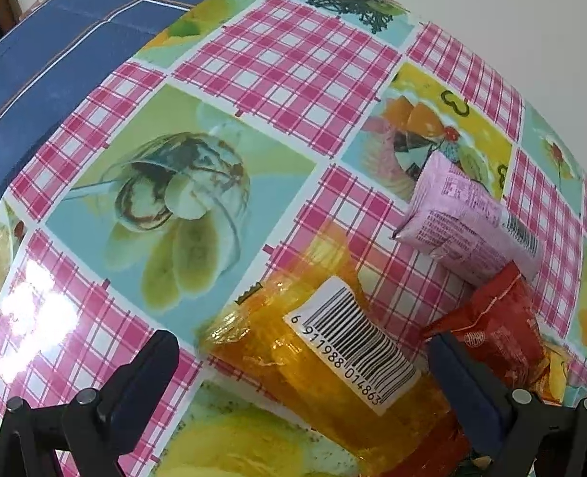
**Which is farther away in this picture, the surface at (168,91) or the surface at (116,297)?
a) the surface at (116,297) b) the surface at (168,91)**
b

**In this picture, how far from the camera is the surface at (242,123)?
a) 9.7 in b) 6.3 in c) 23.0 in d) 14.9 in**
b

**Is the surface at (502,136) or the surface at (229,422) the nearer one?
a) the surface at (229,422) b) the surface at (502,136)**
a

